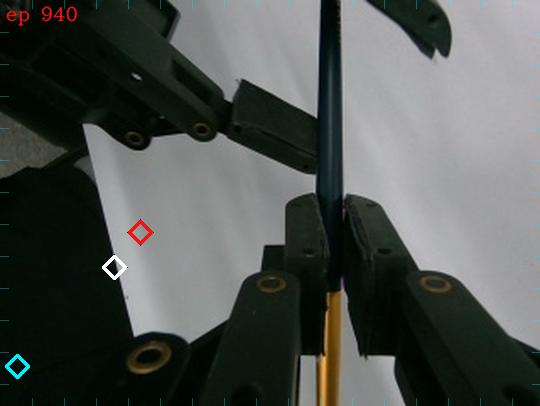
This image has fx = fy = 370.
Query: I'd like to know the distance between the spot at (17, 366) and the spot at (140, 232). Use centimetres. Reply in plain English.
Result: Best guess: 11.3 cm.
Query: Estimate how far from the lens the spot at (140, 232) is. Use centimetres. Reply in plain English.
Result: It's about 22.0 cm away.
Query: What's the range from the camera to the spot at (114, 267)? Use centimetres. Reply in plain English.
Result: I'd estimate 26.3 cm.
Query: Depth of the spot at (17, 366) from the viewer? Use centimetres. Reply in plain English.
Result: It's 23.2 cm away.
